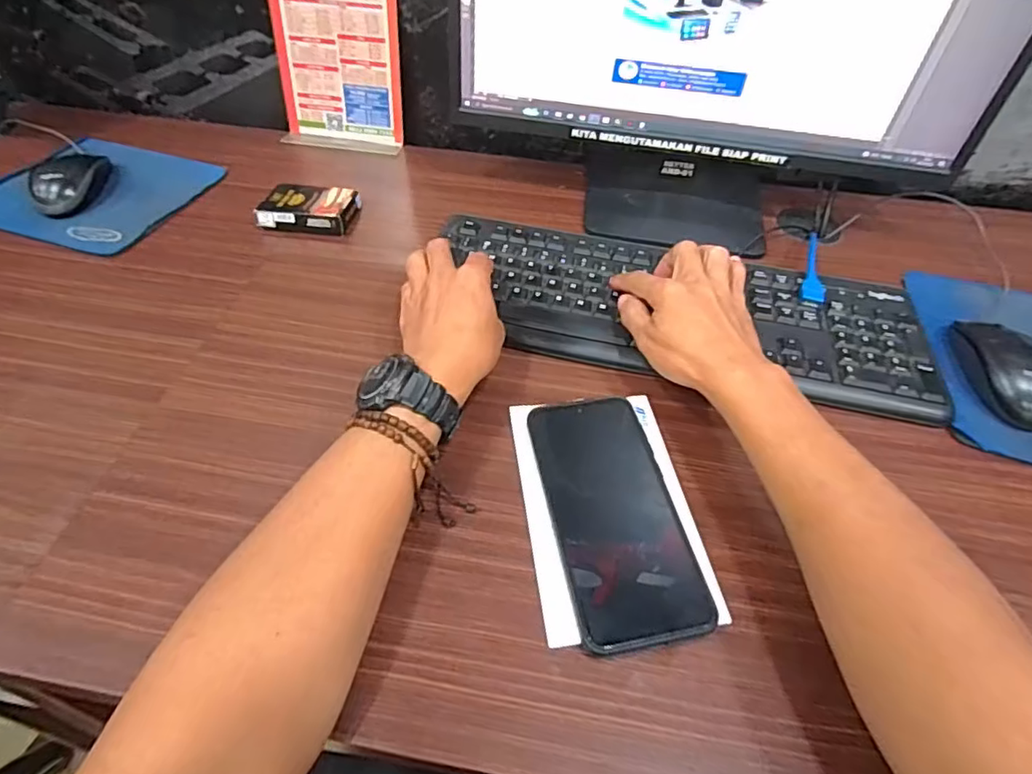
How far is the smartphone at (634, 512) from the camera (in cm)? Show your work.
Opposite edges: (600, 398), (642, 650)
True span across the line of sight ≈ 16.6 cm
Span in pixels = √((642 - 600)² + (650 - 398)²) = 255 px
Focal length ≈ 570 px
Distance from the camera = focal length × true span / span in pixels = 570 × 16.6 / 255 = 37.1 cm
